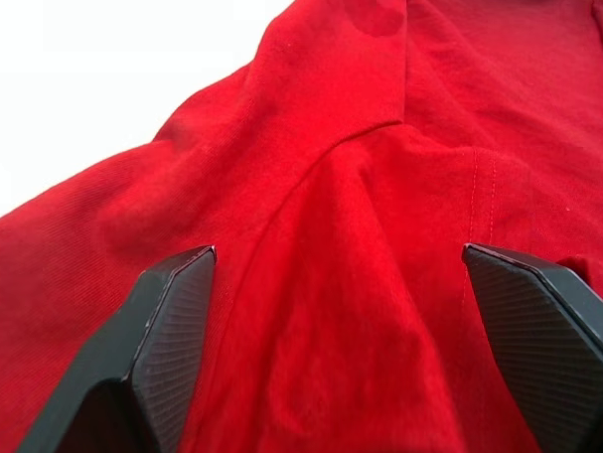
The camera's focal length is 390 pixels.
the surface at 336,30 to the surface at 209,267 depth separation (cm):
9.1
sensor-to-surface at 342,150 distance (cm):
13.7
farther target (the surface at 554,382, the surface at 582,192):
surface at 582,192
